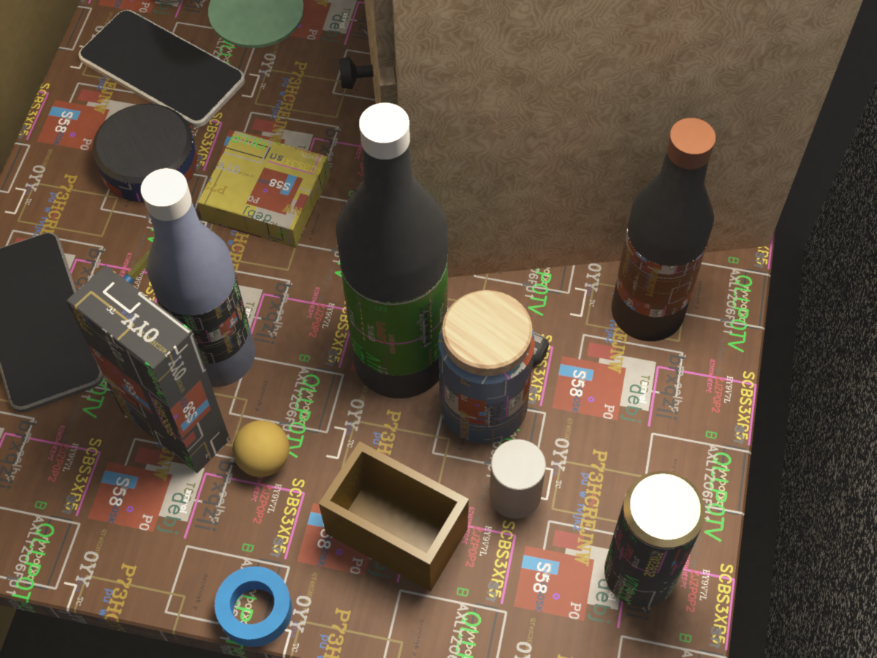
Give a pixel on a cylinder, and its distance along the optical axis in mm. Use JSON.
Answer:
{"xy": [517, 478], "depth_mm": 955}

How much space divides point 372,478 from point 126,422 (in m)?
0.203

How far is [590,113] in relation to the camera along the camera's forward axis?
93.4cm

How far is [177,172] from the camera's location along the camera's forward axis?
876 millimetres

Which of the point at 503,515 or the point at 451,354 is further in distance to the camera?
the point at 503,515

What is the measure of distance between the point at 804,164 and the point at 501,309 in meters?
1.406

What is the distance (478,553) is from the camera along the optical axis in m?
0.988

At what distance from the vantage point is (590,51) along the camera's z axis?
876mm

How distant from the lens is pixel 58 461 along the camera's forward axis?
3.369 ft

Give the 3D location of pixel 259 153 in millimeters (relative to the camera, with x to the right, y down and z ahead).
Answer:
(-153, -150, 1133)

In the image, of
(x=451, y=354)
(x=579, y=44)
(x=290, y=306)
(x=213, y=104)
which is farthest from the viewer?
(x=213, y=104)

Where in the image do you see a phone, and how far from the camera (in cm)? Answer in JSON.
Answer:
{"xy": [161, 67], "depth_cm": 120.6}

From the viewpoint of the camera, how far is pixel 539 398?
1050mm

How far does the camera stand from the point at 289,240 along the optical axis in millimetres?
1113

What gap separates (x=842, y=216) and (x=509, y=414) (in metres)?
1.007

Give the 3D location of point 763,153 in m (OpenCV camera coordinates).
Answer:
(0.244, -0.131, 0.999)

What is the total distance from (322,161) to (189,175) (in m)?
0.118

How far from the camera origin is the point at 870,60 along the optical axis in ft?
7.590

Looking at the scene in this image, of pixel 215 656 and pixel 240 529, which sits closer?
pixel 240 529
